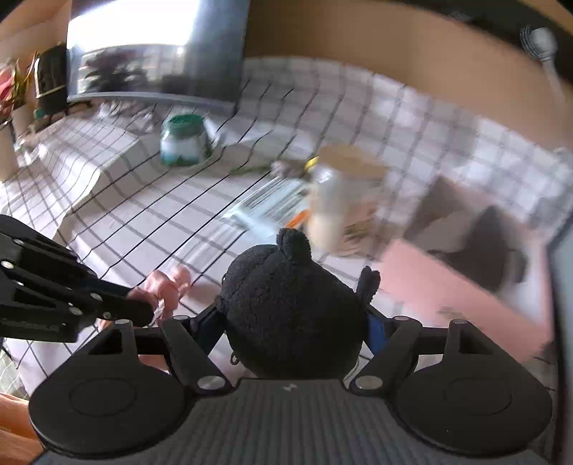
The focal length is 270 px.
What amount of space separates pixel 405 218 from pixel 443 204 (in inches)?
2.52

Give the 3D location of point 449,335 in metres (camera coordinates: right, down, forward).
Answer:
(0.052, 0.030, 0.073)

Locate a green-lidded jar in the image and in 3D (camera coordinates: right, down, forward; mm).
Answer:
[184, 140], at (-153, -149, 345)

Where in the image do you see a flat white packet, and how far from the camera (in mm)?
(272, 204), 323 mm

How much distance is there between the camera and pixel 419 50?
0.286m

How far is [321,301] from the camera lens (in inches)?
4.32

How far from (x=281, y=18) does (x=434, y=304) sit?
49.0 centimetres

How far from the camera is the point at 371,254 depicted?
30.1 centimetres

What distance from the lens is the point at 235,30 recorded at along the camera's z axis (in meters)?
0.272

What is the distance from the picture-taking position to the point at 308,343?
10.4 cm

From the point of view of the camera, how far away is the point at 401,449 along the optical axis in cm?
3.6

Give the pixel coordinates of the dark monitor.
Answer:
(154, 50)

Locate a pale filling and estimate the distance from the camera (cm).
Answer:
(344,200), 24.3 cm

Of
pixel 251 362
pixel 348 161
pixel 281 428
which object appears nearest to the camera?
pixel 281 428

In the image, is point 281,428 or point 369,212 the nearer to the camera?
point 281,428

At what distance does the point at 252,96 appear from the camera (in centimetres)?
43.6

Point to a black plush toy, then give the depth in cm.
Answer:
[290,311], 10.9 cm

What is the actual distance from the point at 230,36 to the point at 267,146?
0.622ft

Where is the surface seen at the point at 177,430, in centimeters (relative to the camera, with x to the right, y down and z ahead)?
(-2.3, 3.7, 4.0)

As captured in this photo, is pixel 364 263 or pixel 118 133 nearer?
pixel 364 263

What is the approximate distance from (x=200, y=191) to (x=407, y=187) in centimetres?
31.4

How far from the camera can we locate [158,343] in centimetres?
7.6

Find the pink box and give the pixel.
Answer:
(455, 283)
